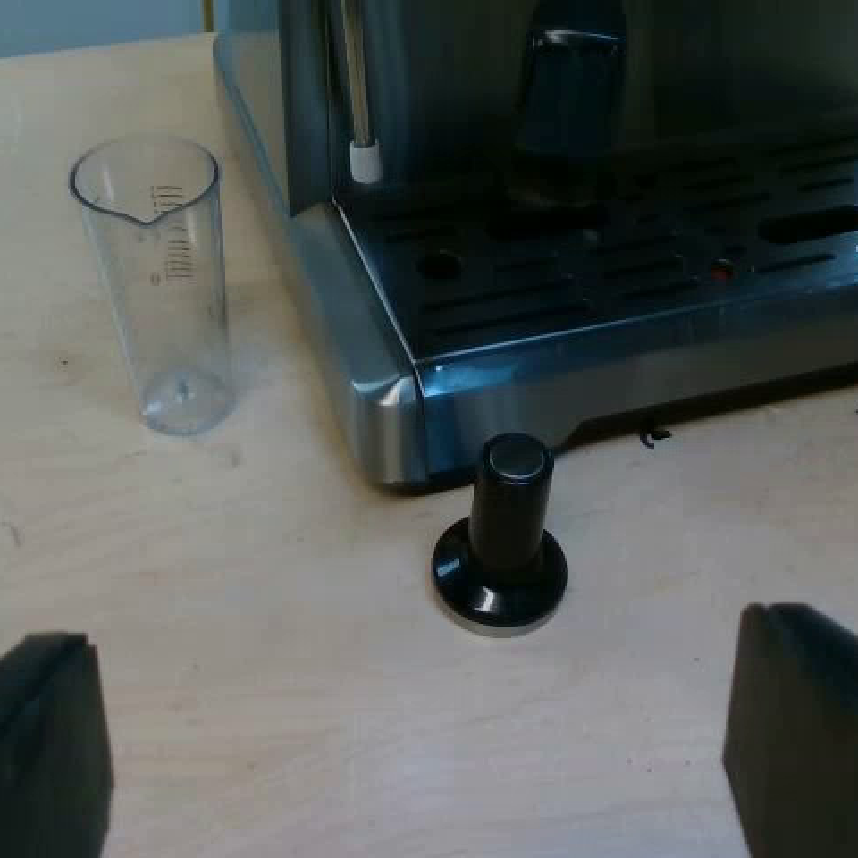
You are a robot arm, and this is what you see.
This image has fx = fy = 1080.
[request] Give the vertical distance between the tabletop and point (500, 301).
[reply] 0.056 metres
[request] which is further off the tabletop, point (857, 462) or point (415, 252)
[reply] point (415, 252)
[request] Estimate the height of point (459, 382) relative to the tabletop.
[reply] 0.054 metres
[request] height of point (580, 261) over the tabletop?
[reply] 0.056 metres
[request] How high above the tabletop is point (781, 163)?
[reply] 0.055 metres
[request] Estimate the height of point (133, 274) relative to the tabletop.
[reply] 0.086 metres
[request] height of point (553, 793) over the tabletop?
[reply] 0.000 metres
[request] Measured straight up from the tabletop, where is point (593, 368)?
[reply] 0.050 metres
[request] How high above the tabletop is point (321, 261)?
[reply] 0.052 metres
